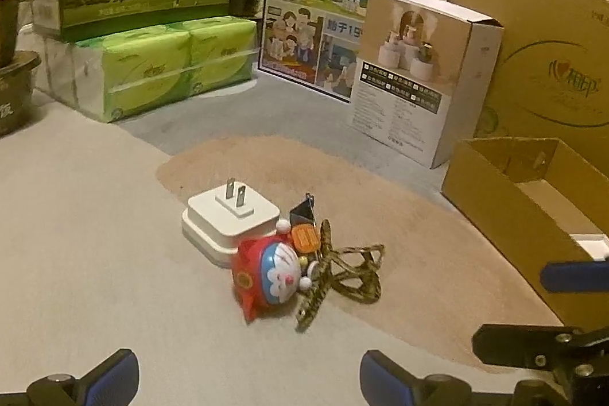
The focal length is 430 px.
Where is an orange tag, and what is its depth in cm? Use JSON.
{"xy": [305, 239], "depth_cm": 29.1}
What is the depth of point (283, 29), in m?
0.600
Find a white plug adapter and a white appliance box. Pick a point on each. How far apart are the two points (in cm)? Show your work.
White plug adapter: pixel (231, 221), depth ~ 30.6 cm
White appliance box: pixel (423, 72), depth ~ 41.4 cm
Gap across the image ~ 26.8 cm
Depth gap = 41.4 - 30.6 = 10.8 cm
Total distance = sqrt(gap across the image**2 + depth gap**2) = sqrt(26.8**2 + 10.8**2) = 28.9 cm
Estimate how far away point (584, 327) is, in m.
0.266
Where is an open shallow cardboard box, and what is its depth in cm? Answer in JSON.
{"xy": [509, 187], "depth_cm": 32.6}
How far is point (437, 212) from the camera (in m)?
0.393
